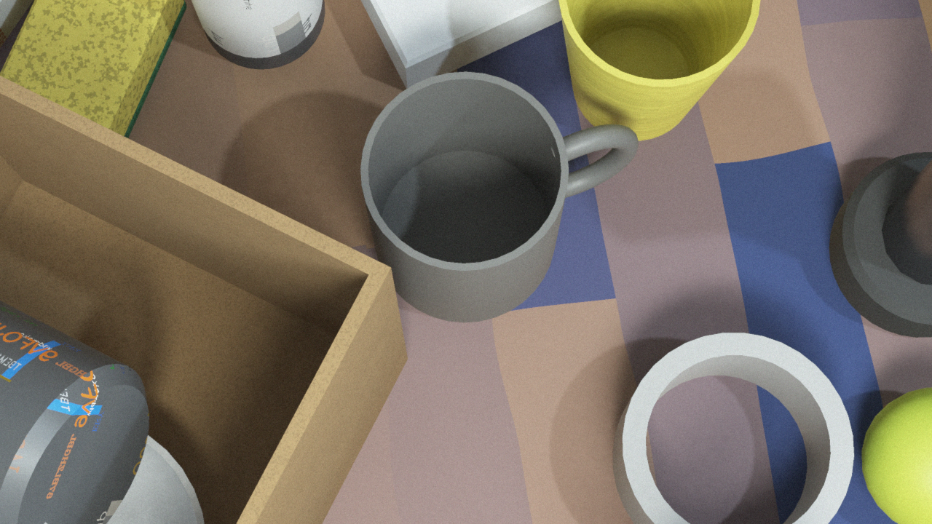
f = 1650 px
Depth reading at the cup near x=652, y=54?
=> 76.5 cm
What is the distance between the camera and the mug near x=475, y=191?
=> 74.9 cm
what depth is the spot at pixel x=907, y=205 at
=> 67.1 cm
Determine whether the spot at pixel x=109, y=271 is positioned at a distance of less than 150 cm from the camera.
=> yes
